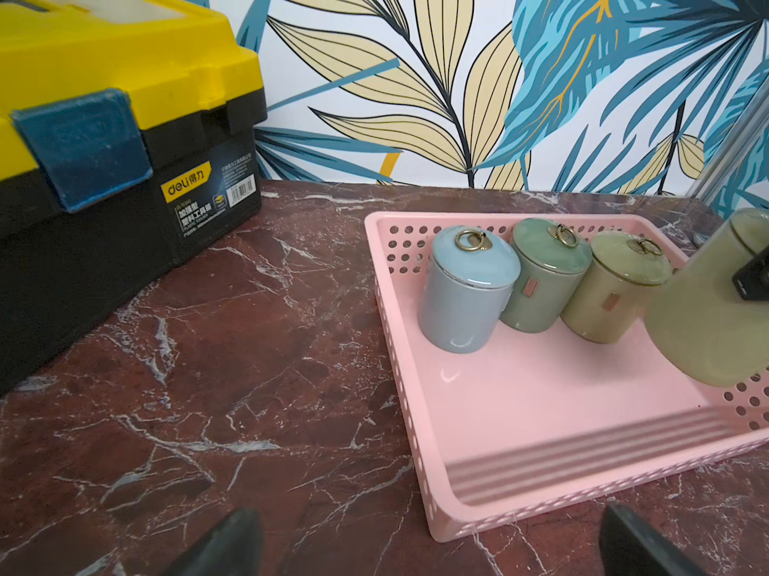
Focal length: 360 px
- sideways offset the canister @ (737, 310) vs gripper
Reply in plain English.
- Laterally, the canister @ (737, 310) lies away from the gripper tips by 7.3 inches right.
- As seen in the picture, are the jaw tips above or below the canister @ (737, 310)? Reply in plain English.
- The jaw tips appear below the canister @ (737, 310) in the picture.
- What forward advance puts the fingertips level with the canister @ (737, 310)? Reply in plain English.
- Along the gripper's pointing direction, the canister @ (737, 310) lies ahead of the fingertips by 5.1 inches.
